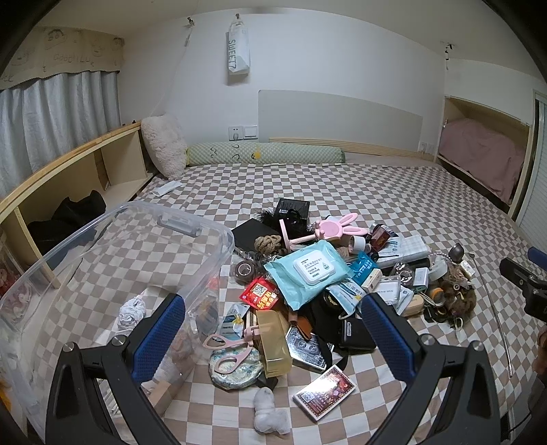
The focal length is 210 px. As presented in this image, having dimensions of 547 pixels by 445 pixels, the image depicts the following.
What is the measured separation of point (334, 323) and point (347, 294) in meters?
0.061

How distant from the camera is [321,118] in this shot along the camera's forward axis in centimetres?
109.1

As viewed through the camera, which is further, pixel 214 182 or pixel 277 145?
pixel 277 145

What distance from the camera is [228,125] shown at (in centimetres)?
108.6

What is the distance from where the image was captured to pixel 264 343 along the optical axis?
279mm

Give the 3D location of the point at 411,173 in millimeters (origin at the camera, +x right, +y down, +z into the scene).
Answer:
(864, -376, 1045)

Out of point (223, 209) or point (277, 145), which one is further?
point (277, 145)

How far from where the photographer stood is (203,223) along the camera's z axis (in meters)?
0.317

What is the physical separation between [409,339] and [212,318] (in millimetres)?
345

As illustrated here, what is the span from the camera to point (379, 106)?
1.035 m

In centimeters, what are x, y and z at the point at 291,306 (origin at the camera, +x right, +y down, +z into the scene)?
(3.5, 12.9, 36.2)

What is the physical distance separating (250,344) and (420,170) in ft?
4.654

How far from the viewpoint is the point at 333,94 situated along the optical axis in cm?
99.8

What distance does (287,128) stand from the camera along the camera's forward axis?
1.124 meters

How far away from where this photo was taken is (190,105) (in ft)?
3.215

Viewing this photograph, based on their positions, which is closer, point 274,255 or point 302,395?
point 302,395

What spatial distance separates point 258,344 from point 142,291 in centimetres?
30.6
